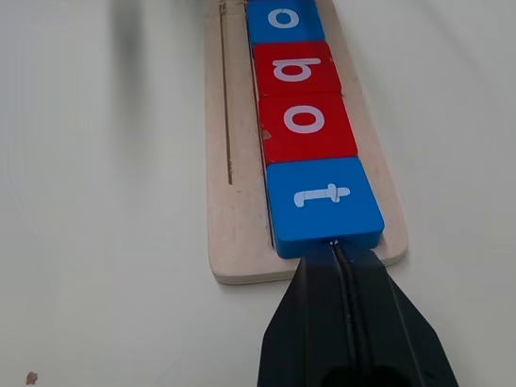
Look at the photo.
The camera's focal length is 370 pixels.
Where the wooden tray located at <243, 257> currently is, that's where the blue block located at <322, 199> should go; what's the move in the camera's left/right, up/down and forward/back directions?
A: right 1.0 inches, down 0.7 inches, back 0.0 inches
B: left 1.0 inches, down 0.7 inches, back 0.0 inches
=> B
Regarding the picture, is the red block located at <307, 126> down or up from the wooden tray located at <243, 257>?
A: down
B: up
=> B
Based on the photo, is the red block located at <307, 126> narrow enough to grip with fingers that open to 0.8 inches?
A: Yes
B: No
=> B
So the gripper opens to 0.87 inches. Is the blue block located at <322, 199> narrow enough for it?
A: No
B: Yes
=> A
